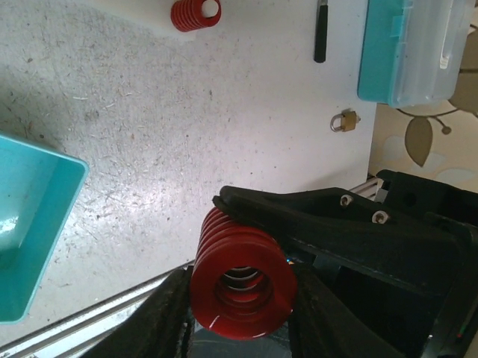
[request] How wide must the gripper open to fit around the large red spring near (243, 280)? Answer in a sentence.
[reply] That'd be about 31 mm.
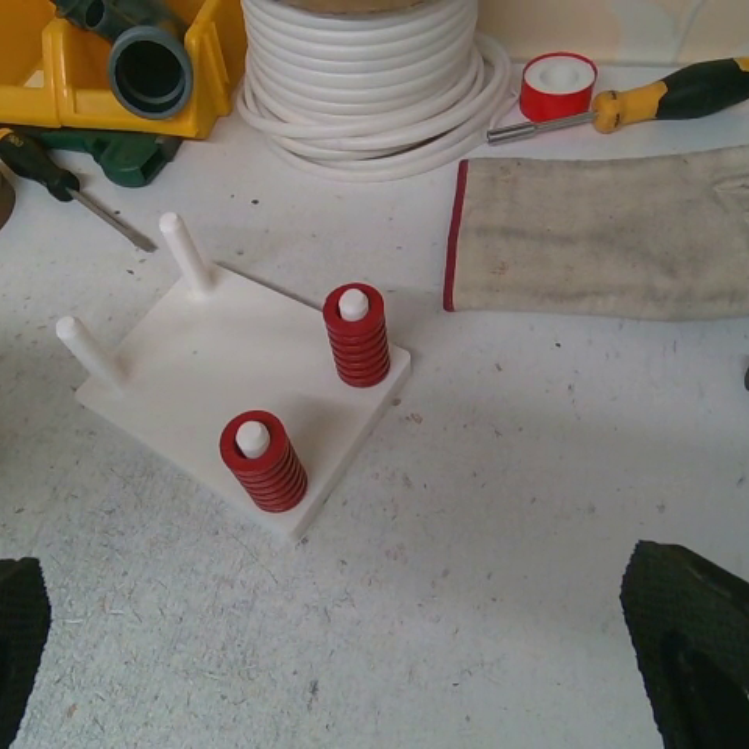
[request] How wide must the gripper open to fit around the red spring near (275, 479)? Answer in a sentence.
[reply] That'd be about 27 mm.
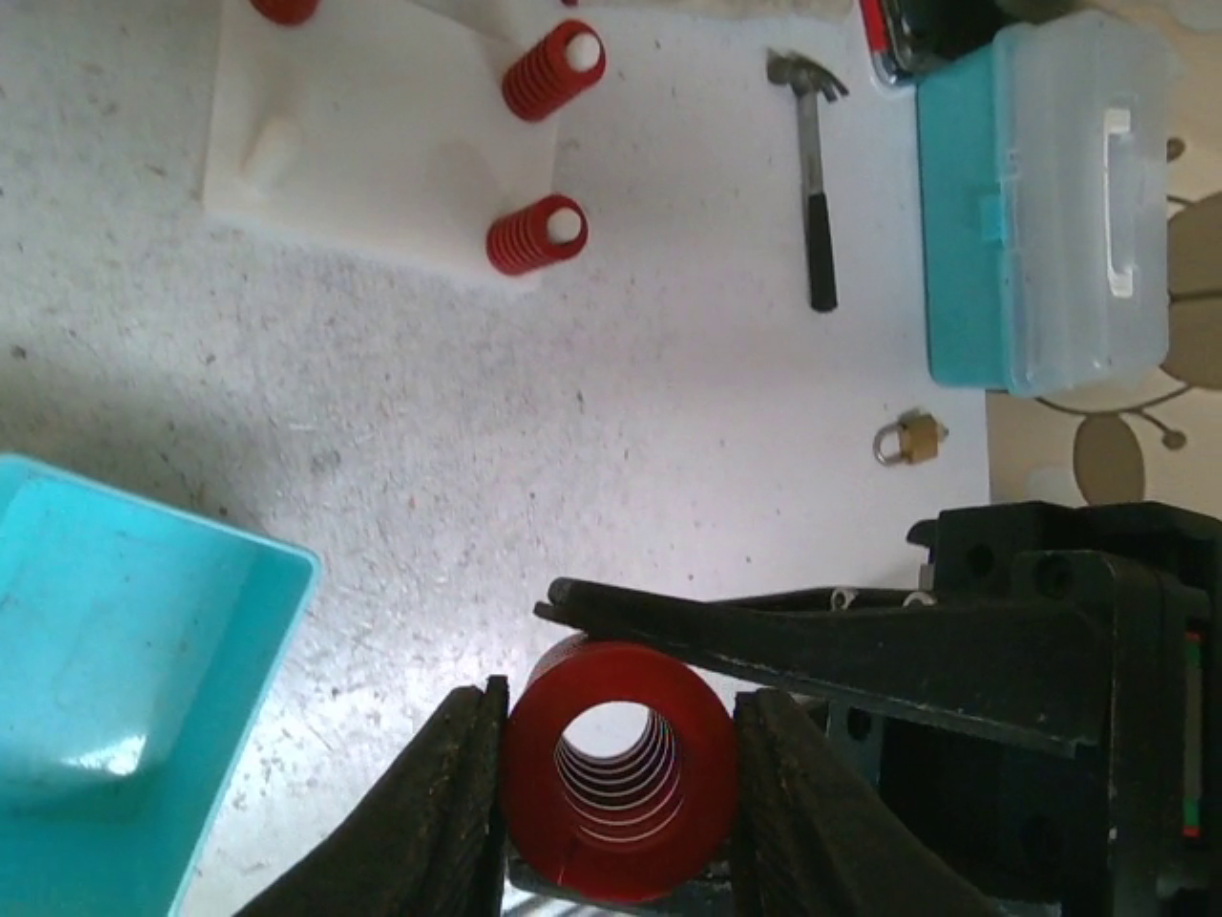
[request] How wide must the gripper open to fit around the small red spring near (566, 62)? Answer in a sentence.
[reply] That'd be about 27 mm.
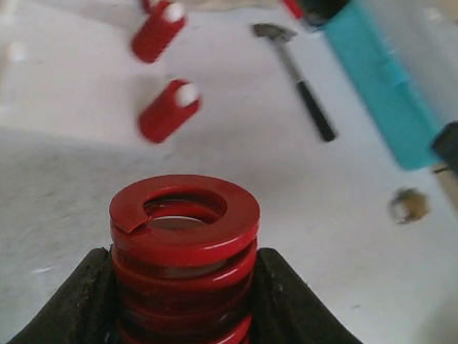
[request] How wide must the gripper open to fit around the shallow teal plastic tray near (403, 116)? Answer in a sentence.
[reply] That'd be about 70 mm.
